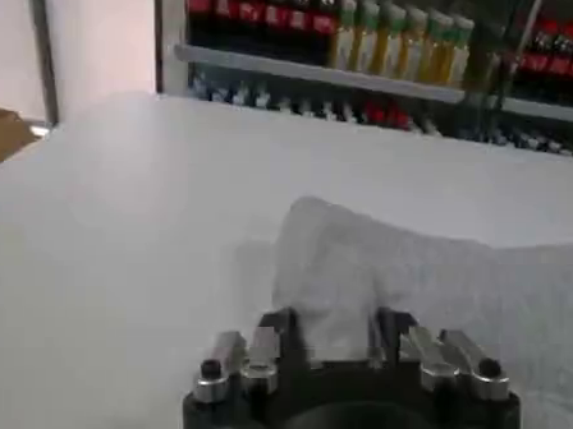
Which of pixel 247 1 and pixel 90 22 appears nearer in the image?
pixel 247 1

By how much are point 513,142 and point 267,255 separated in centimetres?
144.0

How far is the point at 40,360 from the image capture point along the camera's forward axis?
0.204 m

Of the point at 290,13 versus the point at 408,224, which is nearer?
the point at 408,224

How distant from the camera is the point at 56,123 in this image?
1.992 meters

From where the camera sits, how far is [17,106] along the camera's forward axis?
6.466 feet

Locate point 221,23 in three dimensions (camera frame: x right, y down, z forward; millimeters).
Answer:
(-183, -551, 1234)

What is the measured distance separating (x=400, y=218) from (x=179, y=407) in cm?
25.2

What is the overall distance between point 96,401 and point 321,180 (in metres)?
0.285

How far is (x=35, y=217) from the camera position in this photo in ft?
0.999

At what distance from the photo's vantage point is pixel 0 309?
22.8cm

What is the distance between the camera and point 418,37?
1237 mm

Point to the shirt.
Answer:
(567,312)

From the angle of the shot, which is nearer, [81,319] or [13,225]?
[81,319]

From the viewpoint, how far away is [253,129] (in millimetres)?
519

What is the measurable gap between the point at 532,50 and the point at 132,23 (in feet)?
4.986

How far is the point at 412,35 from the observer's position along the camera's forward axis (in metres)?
1.242

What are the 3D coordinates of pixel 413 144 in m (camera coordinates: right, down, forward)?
(0.172, -0.093, 0.559)
